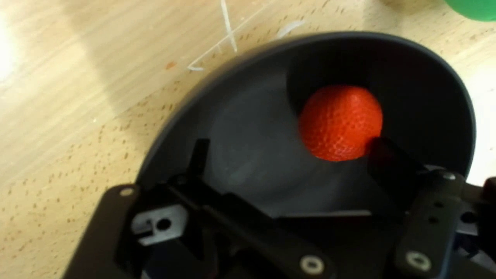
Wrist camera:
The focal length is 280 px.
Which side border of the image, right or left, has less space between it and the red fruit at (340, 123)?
right
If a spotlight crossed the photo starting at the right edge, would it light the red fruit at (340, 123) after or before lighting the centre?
before
